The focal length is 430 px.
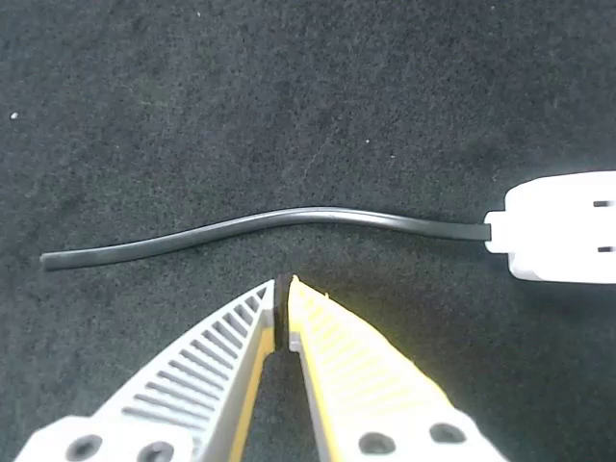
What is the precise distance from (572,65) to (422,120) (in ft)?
0.133

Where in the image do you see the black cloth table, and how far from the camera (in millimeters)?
(145, 96), 115 millimeters

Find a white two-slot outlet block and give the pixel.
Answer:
(568, 226)

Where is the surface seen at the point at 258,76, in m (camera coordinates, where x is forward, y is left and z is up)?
(0.114, 0.013, 0.041)

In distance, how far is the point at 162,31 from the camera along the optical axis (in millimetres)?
116

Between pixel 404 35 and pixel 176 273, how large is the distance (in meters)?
0.085

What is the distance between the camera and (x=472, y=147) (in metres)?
0.110

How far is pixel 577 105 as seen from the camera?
0.110 m

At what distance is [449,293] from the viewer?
4.24 inches

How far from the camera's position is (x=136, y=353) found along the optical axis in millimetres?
110

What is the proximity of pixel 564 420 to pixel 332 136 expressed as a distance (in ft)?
0.293

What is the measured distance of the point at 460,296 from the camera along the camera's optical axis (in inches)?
4.23

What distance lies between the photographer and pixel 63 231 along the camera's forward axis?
113 millimetres

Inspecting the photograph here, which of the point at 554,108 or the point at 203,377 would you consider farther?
the point at 554,108

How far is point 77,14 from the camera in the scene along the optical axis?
11.8cm

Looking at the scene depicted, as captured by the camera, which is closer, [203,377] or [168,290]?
[203,377]

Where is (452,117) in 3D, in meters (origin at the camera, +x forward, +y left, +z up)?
(0.111, -0.037, 0.029)

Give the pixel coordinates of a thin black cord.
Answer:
[290, 217]
